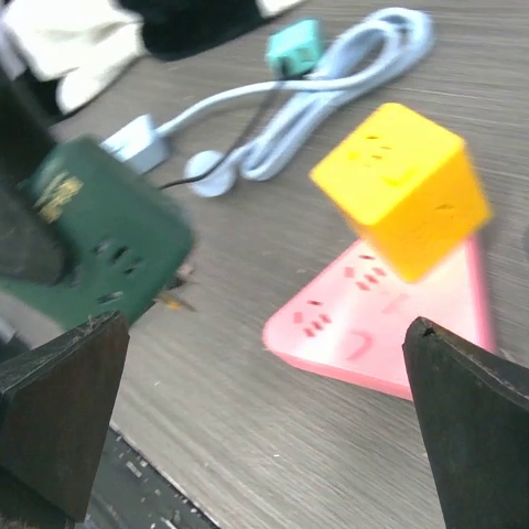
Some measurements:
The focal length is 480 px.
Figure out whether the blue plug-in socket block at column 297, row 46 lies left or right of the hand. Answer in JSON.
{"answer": "right"}
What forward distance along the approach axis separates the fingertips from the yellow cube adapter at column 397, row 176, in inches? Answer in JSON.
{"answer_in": 3.6}
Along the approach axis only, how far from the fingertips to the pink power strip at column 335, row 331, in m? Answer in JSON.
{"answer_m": 0.065}
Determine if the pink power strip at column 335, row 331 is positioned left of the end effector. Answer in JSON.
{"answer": false}
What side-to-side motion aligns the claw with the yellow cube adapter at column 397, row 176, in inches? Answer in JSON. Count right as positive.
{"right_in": 2.4}
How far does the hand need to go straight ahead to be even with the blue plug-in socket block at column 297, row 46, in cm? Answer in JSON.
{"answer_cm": 29.6}
